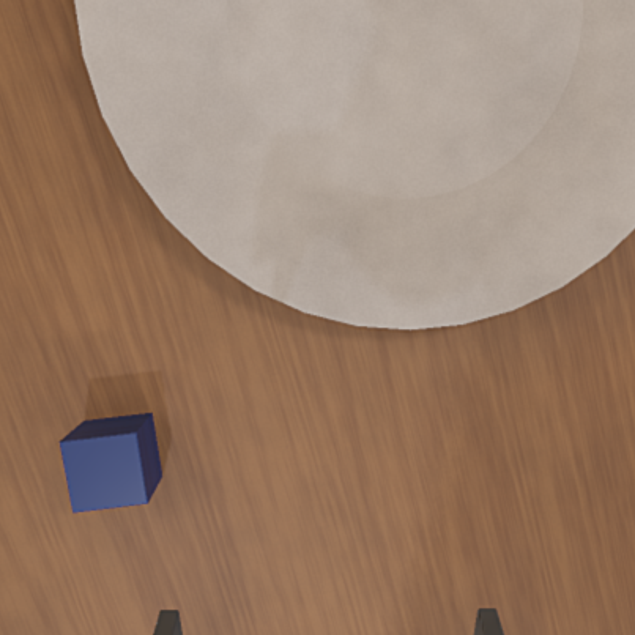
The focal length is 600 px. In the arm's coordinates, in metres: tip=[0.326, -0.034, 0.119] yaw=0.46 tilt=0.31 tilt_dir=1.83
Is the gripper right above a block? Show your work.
Block: at (112, 462)
Going straight down, the gripper lands at: (308, 447)
Offset right in the image: about -0.073 m
Offset up in the image: about 0.005 m (as if seen from straight overhead; perspective puts the point's pixel below the landing spot)
Image right, in the arm's axes = (cos(yaw), sin(yaw)) = (cos(0.46), sin(0.46)) = (0.896, 0.444)
Image up, in the arm's axes = (-sin(yaw), cos(yaw)) = (-0.444, 0.896)
Move = offset right * image right + offset up * image up = -0.073 * (0.896, 0.444) + 0.005 * (-0.444, 0.896) = (-0.068, -0.028) m
Target = tip + move = (0.326, -0.034) + (-0.068, -0.028) = (0.258, -0.062) m
Distance to move = sqrt((-0.068)^2 + (-0.028)^2) = 0.074 m
Lined up (within 0.02 m)? 0.074 >= 0.02, so no
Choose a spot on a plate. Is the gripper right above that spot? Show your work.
Plate: at (405, 87)
Going straight down, the gripper lands at: (308, 447)
Offset right in the image: about 0.038 m
Offset up in the image: about 0.145 m
Image right, in the arm's axes = (cos(yaw), sin(yaw)) = (cos(0.46), sin(0.46)) = (0.896, 0.444)
Image up, in the arm's axes = (-sin(yaw), cos(yaw)) = (-0.444, 0.896)
Move = offset right * image right + offset up * image up = 0.038 * (0.896, 0.444) + 0.145 * (-0.444, 0.896) = (-0.030, 0.147) m
Target = tip + move = (0.326, -0.034) + (-0.030, 0.147) = (0.296, 0.113) m
Distance to move = sqrt((-0.030)^2 + 0.147^2) = 0.150 m
Lined up (within 0.02 m)? 0.150 >= 0.02, so no
